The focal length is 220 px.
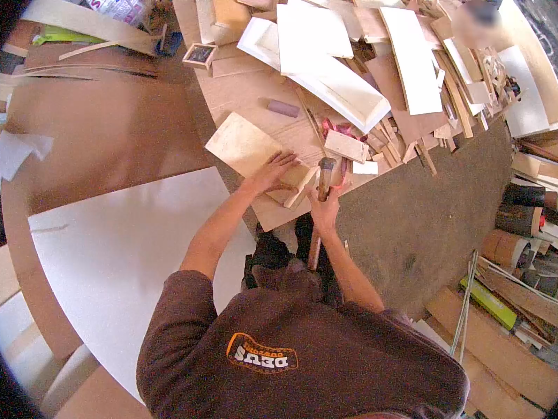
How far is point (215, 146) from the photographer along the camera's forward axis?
2.087 ft

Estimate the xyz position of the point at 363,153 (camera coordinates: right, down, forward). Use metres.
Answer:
(0.283, -0.187, 0.663)

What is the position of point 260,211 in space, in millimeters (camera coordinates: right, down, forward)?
(-58, 7, 692)

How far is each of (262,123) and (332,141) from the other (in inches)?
9.32

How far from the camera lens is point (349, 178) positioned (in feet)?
2.270

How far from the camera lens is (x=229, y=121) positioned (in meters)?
0.631

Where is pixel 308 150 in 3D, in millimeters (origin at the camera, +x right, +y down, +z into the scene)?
(96, -193, 680)

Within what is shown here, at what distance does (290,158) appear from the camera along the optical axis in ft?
2.107

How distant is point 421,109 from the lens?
593 mm

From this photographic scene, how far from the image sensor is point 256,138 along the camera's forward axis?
2.093 feet

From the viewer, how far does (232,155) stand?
25.09 inches

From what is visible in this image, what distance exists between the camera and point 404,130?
0.667 meters

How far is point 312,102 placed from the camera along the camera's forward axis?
65.8 centimetres

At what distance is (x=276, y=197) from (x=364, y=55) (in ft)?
1.979
